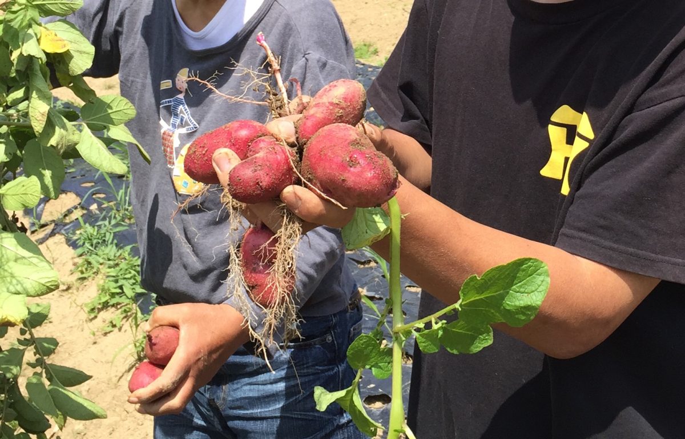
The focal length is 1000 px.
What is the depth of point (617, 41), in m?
0.979
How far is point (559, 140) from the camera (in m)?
1.023
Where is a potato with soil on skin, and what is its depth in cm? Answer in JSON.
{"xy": [349, 167], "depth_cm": 90.3}
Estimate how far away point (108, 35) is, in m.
1.323
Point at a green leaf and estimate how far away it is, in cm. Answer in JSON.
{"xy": [506, 294], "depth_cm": 85.3}
